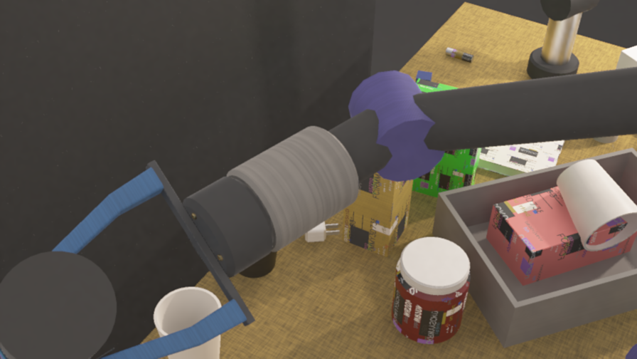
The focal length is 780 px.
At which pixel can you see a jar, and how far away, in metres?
(430, 290), 0.861 metres

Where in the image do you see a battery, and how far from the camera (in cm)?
[459,55], 137.8 cm

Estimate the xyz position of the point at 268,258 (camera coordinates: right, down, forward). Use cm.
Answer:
(-6.3, 10.0, 97.9)

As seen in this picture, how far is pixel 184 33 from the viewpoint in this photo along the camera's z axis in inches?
44.07

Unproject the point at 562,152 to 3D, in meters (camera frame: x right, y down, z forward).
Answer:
(0.377, -0.042, 1.198)

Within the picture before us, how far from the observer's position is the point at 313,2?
56.14 inches

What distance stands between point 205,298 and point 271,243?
0.328 meters

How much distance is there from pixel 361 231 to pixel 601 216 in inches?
11.74

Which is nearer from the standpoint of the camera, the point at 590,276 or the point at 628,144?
the point at 590,276

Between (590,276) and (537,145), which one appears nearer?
(590,276)

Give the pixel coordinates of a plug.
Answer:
(320,232)

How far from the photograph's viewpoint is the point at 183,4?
1.093 meters

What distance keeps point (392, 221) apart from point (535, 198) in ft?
0.646

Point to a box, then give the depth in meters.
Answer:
(547, 237), 0.968 meters

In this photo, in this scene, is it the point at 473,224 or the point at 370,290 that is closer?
the point at 370,290

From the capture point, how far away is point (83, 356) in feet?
1.288

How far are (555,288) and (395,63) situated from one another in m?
1.981

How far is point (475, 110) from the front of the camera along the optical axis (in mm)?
586

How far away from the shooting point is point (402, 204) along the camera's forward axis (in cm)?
101.0

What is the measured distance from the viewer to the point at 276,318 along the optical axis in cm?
95.1

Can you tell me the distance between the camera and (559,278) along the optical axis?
1.001 metres
